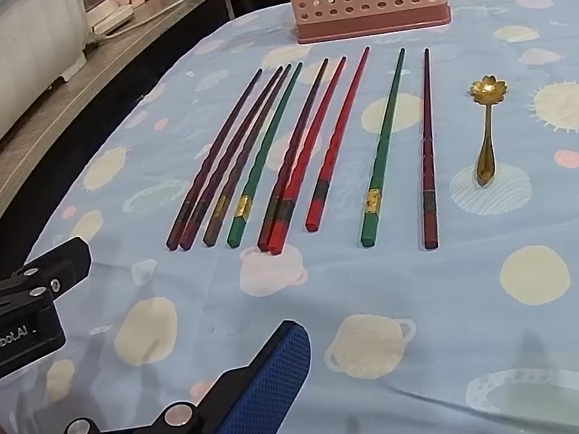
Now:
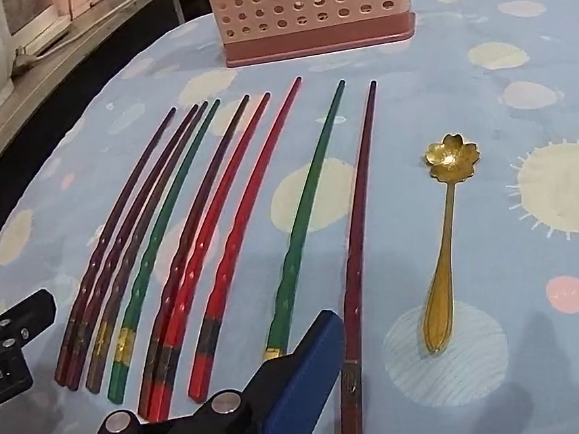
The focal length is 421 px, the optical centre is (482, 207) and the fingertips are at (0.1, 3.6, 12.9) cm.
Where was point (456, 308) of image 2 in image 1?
[497, 165]
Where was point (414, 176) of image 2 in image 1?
[463, 102]
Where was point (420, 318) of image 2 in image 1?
[474, 170]
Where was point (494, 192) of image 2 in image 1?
[518, 108]
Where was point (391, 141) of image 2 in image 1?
[444, 83]
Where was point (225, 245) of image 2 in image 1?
[329, 142]
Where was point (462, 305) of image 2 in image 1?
[501, 164]
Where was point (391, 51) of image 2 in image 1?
[435, 31]
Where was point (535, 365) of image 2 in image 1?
[547, 193]
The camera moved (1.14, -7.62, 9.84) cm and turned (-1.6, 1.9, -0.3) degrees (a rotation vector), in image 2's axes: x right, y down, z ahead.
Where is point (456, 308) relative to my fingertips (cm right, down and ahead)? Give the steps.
In image 1: (497, 165)
Lens distortion: small
Corrected for the turn = (497, 165) rotated by (1.6, -1.9, 0.3) degrees = (483, 153)
Parallax in y = 153 - 308 = -155 px
Pixels from centre = 153 - 207 = -54 px
Depth = (focal length * move down - pixels from centre * move ahead) / parallax = (421 * (-7.62) - (-54) * 9.84) / (-155) = (-3208.02 - (-531.36)) / (-155) = -2676.66 / (-155) = 17.3 cm
Right of the camera = (x - centre x) * depth / focal length = (456 - 482) * 17.3 / 421 = -1.1 cm
Down from the camera = (y - centre y) * depth / focal length = (308 - 207) * 17.3 / 421 = 4.2 cm
From the fingertips = (right, down, depth) - fingertips = (-1.1, 4.2, 17.3) - (0.1, 3.6, 12.9) = (-1.2, 0.6, 4.4) cm
Between the fingers? no
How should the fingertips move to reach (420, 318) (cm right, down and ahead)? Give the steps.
In image 1: (474, 170)
Lens distortion: small
Corrected for the turn = (474, 170) rotated by (1.6, -1.9, 0.3) degrees = (460, 158)
Parallax in y = 158 - 318 = -160 px
Pixels from centre = 158 - 207 = -49 px
Depth = (focal length * move down - pixels from centre * move ahead) / parallax = (421 * (-7.62) - (-49) * 9.84) / (-160) = (-3208.02 - (-482.16)) / (-160) = -2725.86 / (-160) = 17.0 cm
Right of the camera = (x - centre x) * depth / focal length = (420 - 482) * 17.0 / 421 = -2.5 cm
Down from the camera = (y - centre y) * depth / focal length = (318 - 207) * 17.0 / 421 = 4.5 cm
From the fingertips = (right, down, depth) - fingertips = (-2.5, 4.5, 17.0) - (0.1, 3.6, 12.9) = (-2.6, 0.9, 4.1) cm
Between the fingers? no
